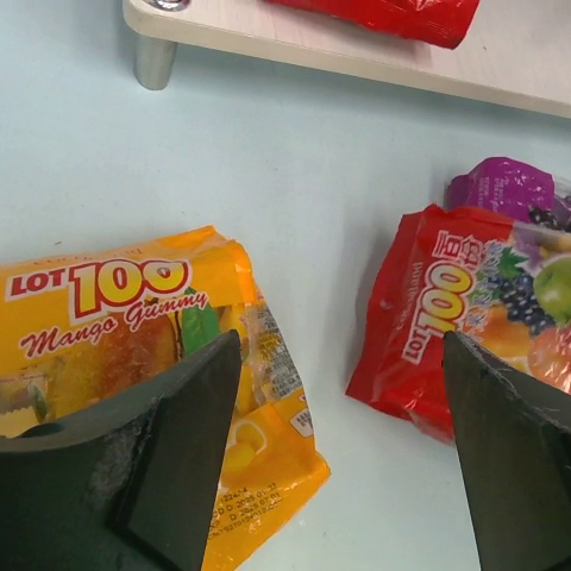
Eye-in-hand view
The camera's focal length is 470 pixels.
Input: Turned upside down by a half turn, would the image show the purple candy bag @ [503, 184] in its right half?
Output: no
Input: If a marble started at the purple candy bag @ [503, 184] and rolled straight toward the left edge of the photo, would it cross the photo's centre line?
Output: yes
